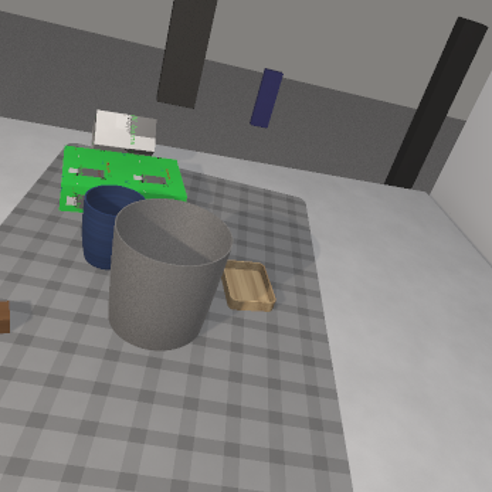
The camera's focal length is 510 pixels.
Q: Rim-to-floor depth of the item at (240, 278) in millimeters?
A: 10 mm
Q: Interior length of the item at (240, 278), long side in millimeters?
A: 63 mm
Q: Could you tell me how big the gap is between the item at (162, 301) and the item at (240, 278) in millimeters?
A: 30 mm
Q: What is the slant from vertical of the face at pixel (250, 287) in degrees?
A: 90 degrees
